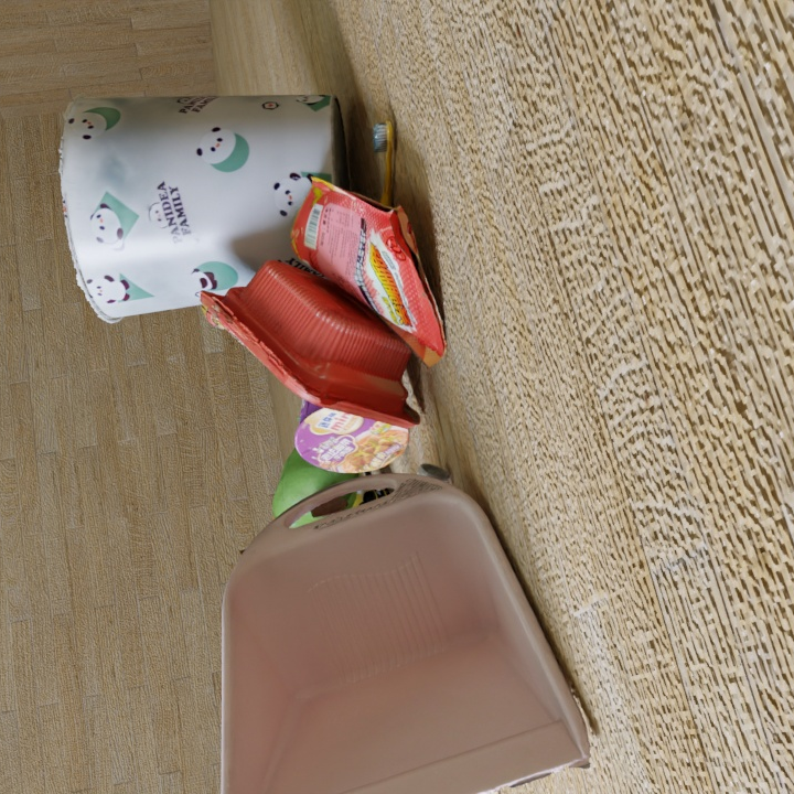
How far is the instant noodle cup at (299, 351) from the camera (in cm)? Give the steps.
Edges: (246, 285), (418, 422)
Actual size ≈ 19.4 cm
Size in the image = √((418 - 246)² + (422 - 285)²) = 220 px
Focal length ≈ 1010 px
Distance = focal length × actual size / size in the image = 1010 × 19.4 / 220 = 89.1 cm
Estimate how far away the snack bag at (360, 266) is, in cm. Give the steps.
Edges: (294, 220), (445, 347)
Actual size ≈ 16.3 cm
Size in the image = √((445 - 294)² + (347 - 220)²) = 197 px
Distance = focal length × actual size / size in the image = 1010 × 16.3 / 197 = 83.6 cm
